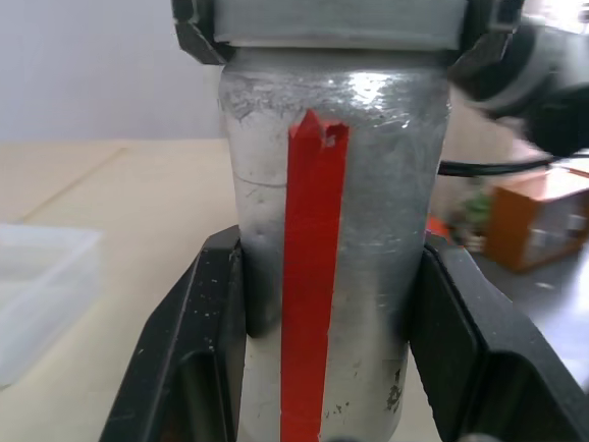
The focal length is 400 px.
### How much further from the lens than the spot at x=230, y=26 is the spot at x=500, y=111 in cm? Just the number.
20.1

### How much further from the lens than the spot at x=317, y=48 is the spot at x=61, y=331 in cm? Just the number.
17.0

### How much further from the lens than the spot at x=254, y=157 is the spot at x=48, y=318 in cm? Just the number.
15.6

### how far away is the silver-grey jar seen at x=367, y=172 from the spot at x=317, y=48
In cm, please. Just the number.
2.1

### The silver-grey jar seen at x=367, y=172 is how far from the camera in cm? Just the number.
6.6

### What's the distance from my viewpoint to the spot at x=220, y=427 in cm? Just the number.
6.9

